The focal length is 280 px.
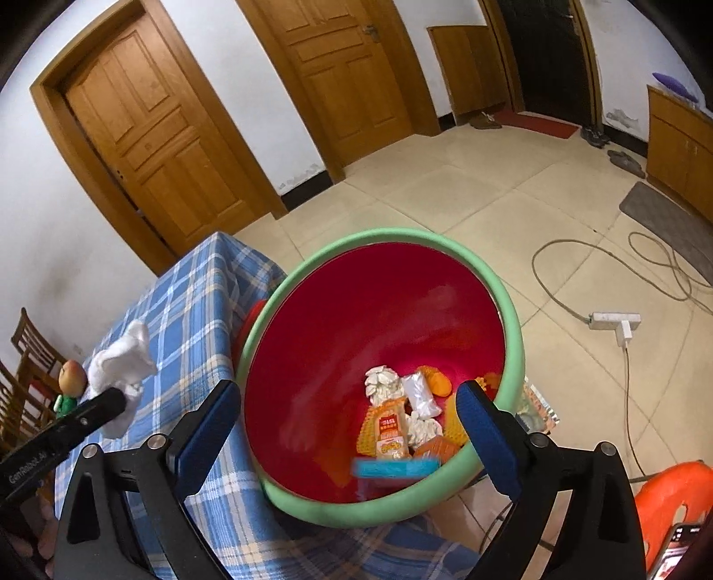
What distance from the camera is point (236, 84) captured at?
3.480ft

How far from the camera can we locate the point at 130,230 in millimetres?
1277

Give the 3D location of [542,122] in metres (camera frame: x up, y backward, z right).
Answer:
(1.452, -1.423, 1.525)

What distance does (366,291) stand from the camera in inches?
11.97

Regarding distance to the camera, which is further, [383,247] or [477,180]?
[477,180]

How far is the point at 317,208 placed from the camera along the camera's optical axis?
157.7 centimetres

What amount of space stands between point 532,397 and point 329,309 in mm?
314

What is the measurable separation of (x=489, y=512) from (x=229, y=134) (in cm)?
191.3

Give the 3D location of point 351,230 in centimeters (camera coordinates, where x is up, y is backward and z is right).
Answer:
(35.6, -127.9, 0.6)

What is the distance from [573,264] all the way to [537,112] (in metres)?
2.058

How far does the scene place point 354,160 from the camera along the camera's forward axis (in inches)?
73.80

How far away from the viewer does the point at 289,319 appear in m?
0.290

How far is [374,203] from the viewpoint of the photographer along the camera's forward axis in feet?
4.489

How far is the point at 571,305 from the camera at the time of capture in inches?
24.51

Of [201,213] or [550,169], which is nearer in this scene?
[550,169]

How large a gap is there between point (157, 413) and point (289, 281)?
19.1cm

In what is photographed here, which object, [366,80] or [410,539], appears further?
[366,80]

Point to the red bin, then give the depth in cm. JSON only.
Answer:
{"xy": [513, 321], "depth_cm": 14.7}
